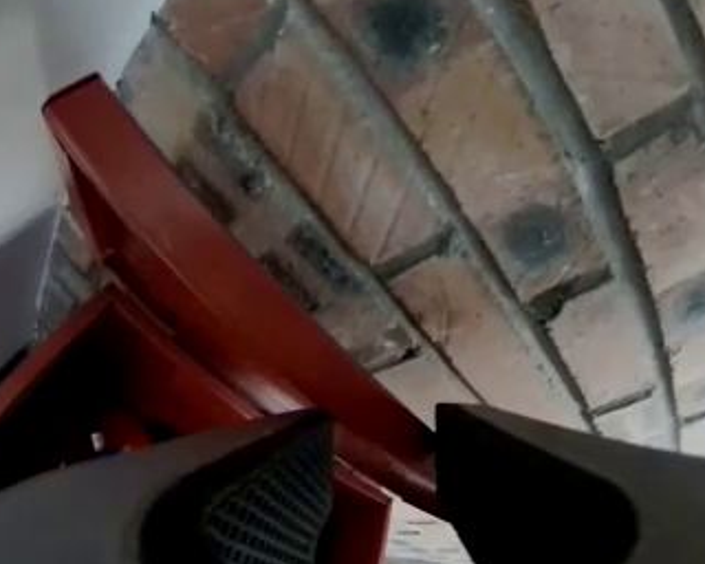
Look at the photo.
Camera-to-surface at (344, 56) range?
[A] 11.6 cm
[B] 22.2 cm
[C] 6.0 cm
A
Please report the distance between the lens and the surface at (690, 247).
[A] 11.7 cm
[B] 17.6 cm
A
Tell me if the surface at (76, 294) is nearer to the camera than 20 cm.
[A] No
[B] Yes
A
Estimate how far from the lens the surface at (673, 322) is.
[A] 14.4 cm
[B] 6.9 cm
A
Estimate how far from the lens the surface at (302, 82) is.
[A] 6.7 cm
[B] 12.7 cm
B
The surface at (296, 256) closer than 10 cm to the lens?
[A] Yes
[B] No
B
